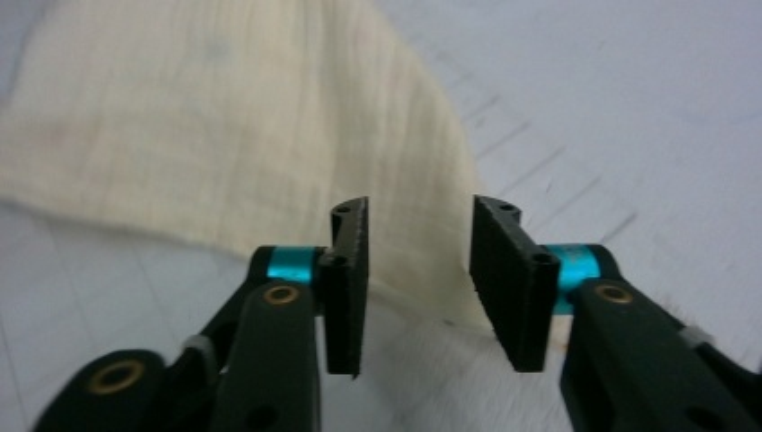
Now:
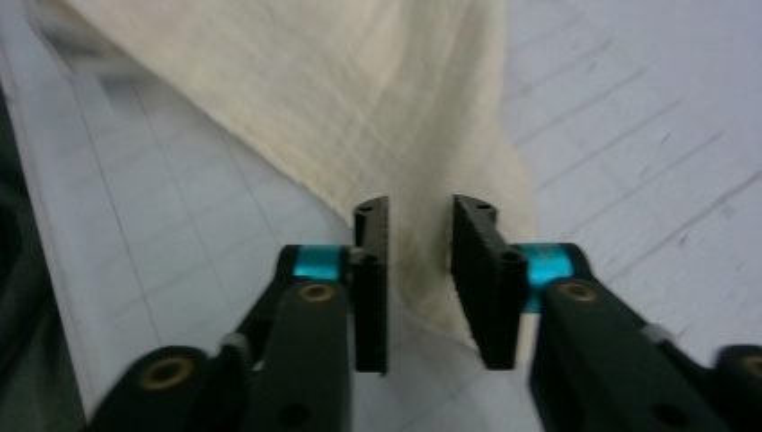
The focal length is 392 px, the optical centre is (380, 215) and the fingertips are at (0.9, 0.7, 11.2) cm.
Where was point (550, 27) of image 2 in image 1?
[443, 86]
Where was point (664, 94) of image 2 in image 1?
[547, 145]
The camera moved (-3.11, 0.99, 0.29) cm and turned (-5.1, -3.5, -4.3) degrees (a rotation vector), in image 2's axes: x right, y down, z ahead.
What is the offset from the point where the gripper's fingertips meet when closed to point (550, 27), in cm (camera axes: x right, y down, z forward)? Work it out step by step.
Match in image 1: (443, 86)
Lens distortion: small
Corrected for the turn = (443, 86) rotated by (5.1, 3.5, 4.3) degrees = (482, 50)
Shift in x = 482 - 550 = -68 px
Pixels from centre = 482 - 380 = 102 px
Depth = (focal length · move right - pixels from centre · move ahead) / shift = (392 · (-3.11) - 102 · 0.29) / (-68) = (-1219.12 - 29.58) / (-68) = -1248.7 / (-68) = 18.4 cm
Right of the camera = (x - centre x) · depth / focal length = (550 - 380) · 18.4 / 392 = 8.0 cm
Down from the camera = (y - centre y) · depth / focal length = (27 - 215) · 18.4 / 392 = -8.8 cm
Offset = (right, down, depth) - fingertips = (8.0, -8.8, 18.4) - (0.9, 0.7, 11.2) = (7.1, -9.5, 7.2) cm
Would closing now pinch that exact spot? no
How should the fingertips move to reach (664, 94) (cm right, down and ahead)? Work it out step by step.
Match in image 1: (547, 145)
Lens distortion: small
Corrected for the turn = (547, 145) rotated by (5.1, 3.5, 4.3) degrees = (586, 120)
Shift in x = 586 - 664 = -78 px
Pixels from centre = 586 - 380 = 206 px
Depth = (focal length · move right - pixels from centre · move ahead) / shift = (392 · (-3.11) - 206 · 0.29) / (-78) = (-1219.12 - 59.74) / (-78) = -1278.86 / (-78) = 16.4 cm
Right of the camera = (x - centre x) · depth / focal length = (664 - 380) · 16.4 / 392 = 11.9 cm
Down from the camera = (y - centre y) · depth / focal length = (94 - 215) · 16.4 / 392 = -5.1 cm
Offset = (right, down, depth) - fingertips = (11.9, -5.1, 16.4) - (0.9, 0.7, 11.2) = (11.0, -5.8, 5.2) cm
Would closing now pinch that exact spot? no
